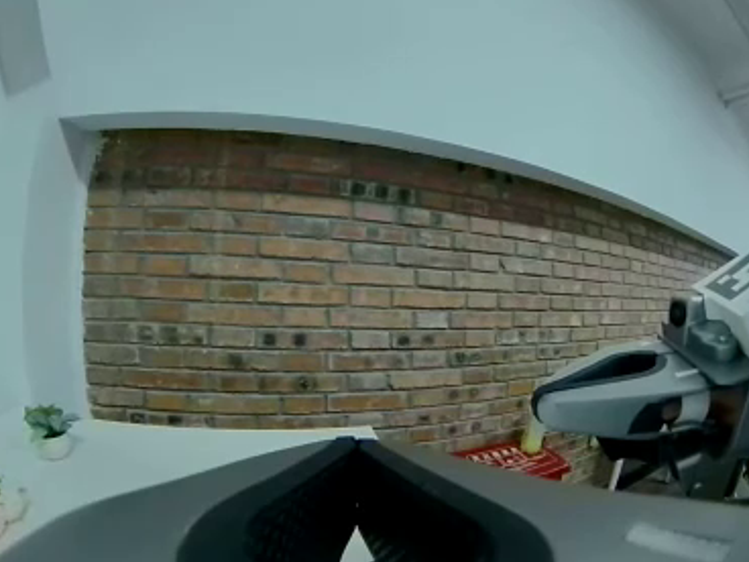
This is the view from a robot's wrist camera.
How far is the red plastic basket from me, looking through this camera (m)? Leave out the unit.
0.788
